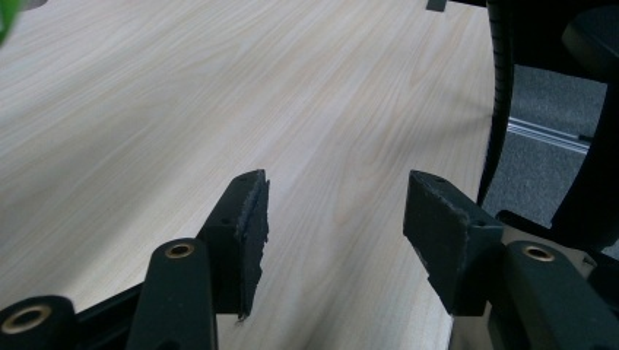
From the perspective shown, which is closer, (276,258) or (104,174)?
(276,258)

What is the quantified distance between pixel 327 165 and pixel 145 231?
11.6 cm

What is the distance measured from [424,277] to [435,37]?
0.262 meters

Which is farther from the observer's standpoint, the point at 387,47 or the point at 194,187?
the point at 387,47

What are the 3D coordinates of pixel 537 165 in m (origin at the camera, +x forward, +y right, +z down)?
(1.016, 0.737, -0.032)

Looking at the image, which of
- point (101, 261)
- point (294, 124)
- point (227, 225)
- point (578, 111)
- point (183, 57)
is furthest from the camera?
point (578, 111)

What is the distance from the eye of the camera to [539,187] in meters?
0.960

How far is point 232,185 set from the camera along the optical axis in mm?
93

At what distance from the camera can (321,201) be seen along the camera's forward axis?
0.191 m

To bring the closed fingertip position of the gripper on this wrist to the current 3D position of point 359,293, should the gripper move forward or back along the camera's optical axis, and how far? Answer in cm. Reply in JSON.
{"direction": "forward", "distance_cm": 4.3}

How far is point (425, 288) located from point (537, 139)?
3.942ft

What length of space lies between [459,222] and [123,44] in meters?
0.346

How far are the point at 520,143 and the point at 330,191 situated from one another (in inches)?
44.77

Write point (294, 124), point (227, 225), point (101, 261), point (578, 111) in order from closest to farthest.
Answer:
point (227, 225) → point (101, 261) → point (294, 124) → point (578, 111)

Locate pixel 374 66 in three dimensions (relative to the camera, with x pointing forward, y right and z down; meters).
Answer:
(0.286, 0.059, -0.099)

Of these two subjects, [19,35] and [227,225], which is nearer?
[227,225]

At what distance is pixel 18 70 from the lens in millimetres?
276

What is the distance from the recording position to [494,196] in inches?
36.84

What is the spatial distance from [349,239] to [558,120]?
1345mm

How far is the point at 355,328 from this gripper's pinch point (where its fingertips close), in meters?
0.072

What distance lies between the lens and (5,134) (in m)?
0.225

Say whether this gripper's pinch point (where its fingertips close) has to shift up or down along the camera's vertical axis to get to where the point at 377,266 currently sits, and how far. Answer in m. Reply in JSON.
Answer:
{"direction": "down", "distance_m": 0.040}

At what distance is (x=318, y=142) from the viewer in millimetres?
223

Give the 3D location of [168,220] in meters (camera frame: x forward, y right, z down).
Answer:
(0.182, -0.081, 0.026)

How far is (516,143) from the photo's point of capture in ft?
3.534

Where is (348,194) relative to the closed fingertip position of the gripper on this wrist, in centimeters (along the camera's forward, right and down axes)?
(8.1, 1.4, 0.4)

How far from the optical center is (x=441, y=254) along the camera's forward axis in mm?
82
